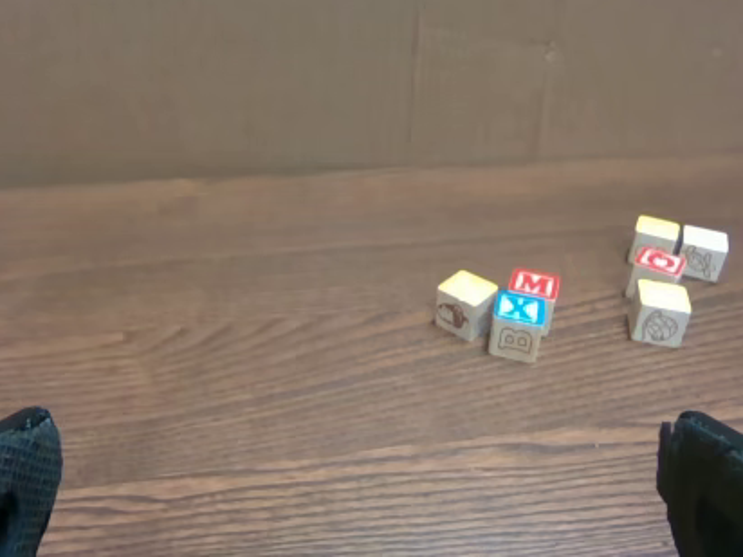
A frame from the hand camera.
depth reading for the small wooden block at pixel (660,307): 0.370m
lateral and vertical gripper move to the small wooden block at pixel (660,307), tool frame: Right: 0.193m; down: 0.132m
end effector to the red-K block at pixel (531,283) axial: 0.266m
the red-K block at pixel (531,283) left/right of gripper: Right
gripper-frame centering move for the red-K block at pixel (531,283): Right: 0.117m; down: 0.130m
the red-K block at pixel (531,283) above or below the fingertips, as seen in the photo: Above
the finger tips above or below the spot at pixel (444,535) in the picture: Above
